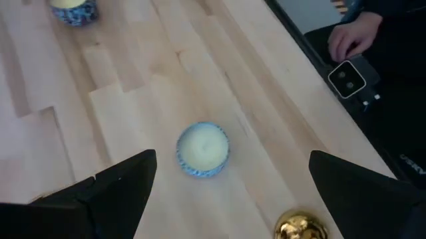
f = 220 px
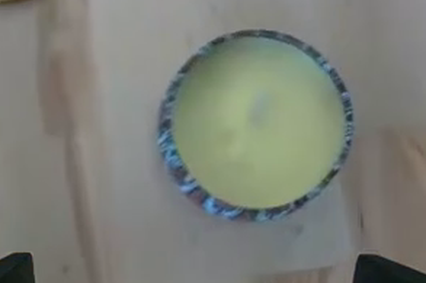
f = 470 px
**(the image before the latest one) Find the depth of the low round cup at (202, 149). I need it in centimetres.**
24.7 cm.

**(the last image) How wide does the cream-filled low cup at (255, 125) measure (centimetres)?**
6.3 cm.

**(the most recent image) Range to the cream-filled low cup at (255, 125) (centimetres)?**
15.5 cm.

